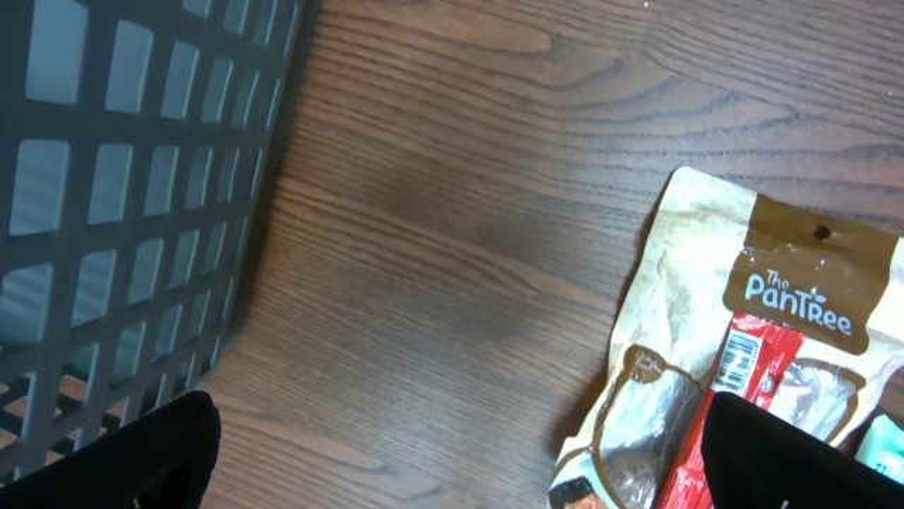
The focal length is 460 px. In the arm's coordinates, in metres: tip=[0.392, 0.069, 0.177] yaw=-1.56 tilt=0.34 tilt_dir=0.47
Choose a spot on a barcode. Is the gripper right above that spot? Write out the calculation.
Barcode: at (742, 345)
Spot straight below the gripper: (499, 268)
Error right in the picture: about 0.124 m
Error up in the picture: about -0.029 m
Picture right, in the arm's axes = (cos(yaw), sin(yaw)) = (cos(-1.56), sin(-1.56)) = (0.011, -1.000)
Picture up, in the arm's axes = (-sin(yaw), cos(yaw)) = (1.000, 0.011)
Move = error right * picture right + error up * picture up = 0.124 * (0.011, -1.000) + (-0.029) * (1.000, 0.011) = (-0.028, -0.124) m
Goal = tip + move = (0.392, 0.069) + (-0.028, -0.124) = (0.364, -0.055) m
Distance to move = sqrt((-0.028)^2 + (-0.124)^2) = 0.127 m
Lined up (within 0.02 m)? 0.127 >= 0.02, so no
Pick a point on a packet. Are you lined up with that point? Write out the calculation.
Packet: at (760, 266)
Spot straight below the gripper: (499, 268)
Error right in the picture: about 0.133 m
Error up in the picture: about 0.010 m
Picture right, in the arm's axes = (cos(yaw), sin(yaw)) = (cos(-1.56), sin(-1.56)) = (0.011, -1.000)
Picture up, in the arm's axes = (-sin(yaw), cos(yaw)) = (1.000, 0.011)
Move = error right * picture right + error up * picture up = 0.133 * (0.011, -1.000) + 0.010 * (1.000, 0.011) = (0.011, -0.133) m
Goal = tip + move = (0.392, 0.069) + (0.011, -0.133) = (0.403, -0.064) m
Distance to move = sqrt(0.011^2 + (-0.133)^2) = 0.133 m
Lined up (within 0.02 m)? 0.133 >= 0.02, so no
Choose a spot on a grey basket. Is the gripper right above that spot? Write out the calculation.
Grey basket: at (149, 84)
Spot straight below the gripper: (499, 268)
Error right in the picture: about -0.101 m
Error up in the picture: about 0.078 m
Picture right, in the arm's axes = (cos(yaw), sin(yaw)) = (cos(-1.56), sin(-1.56)) = (0.011, -1.000)
Picture up, in the arm's axes = (-sin(yaw), cos(yaw)) = (1.000, 0.011)
Move = error right * picture right + error up * picture up = -0.101 * (0.011, -1.000) + 0.078 * (1.000, 0.011) = (0.077, 0.102) m
Goal = tip + move = (0.392, 0.069) + (0.077, 0.102) = (0.469, 0.171) m
Distance to move = sqrt(0.077^2 + 0.102^2) = 0.128 m
Lined up (within 0.02 m)? 0.128 >= 0.02, so no
